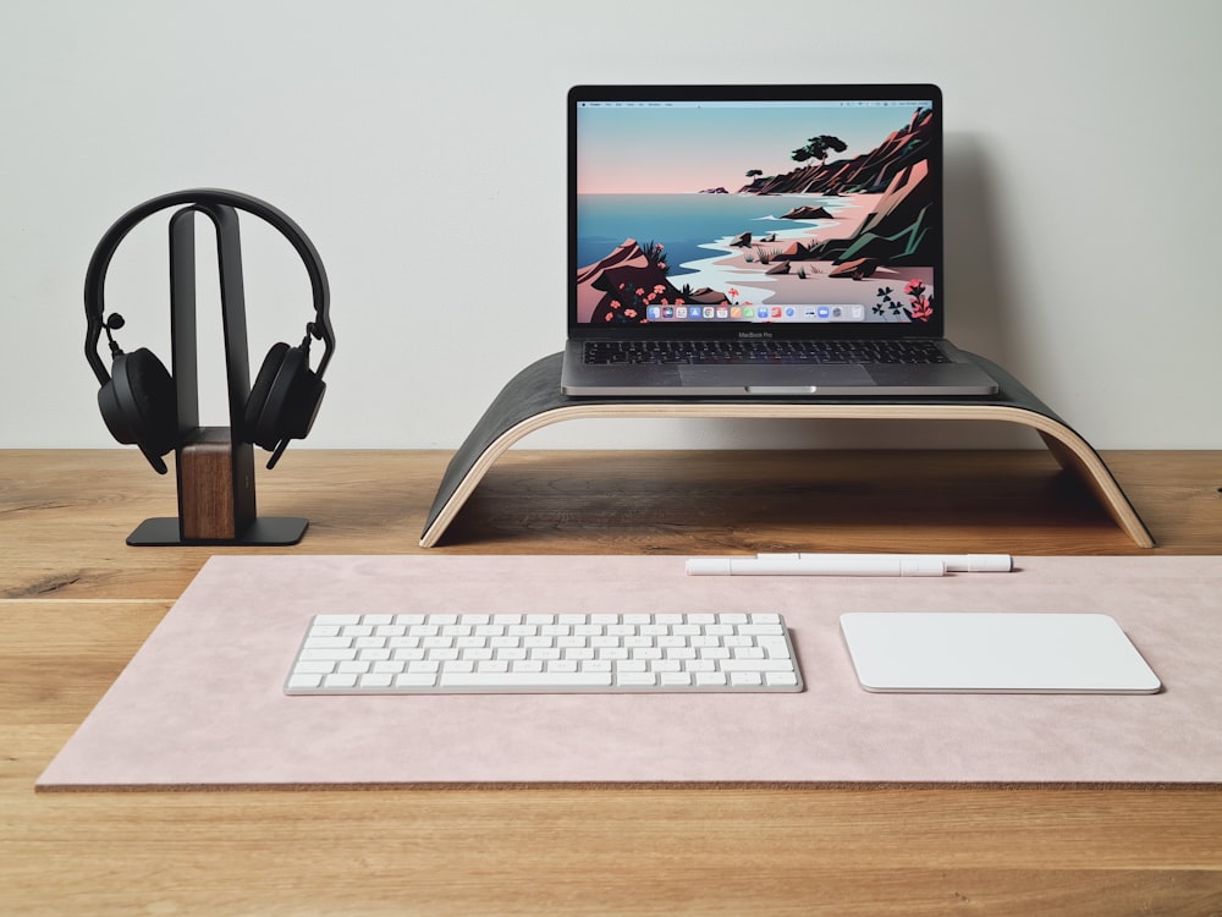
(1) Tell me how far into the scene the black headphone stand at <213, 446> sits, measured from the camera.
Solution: 4.2 ft
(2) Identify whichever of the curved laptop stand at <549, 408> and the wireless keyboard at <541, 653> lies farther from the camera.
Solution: The curved laptop stand
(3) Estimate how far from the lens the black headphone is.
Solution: 4.1 ft
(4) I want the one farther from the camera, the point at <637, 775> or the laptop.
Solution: The laptop
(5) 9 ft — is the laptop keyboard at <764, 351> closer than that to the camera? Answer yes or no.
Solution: Yes
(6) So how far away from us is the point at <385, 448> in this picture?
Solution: 5.1 ft
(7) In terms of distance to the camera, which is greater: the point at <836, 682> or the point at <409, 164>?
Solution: The point at <409, 164>
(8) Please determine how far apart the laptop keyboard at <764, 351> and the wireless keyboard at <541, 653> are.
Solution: 1.3 ft
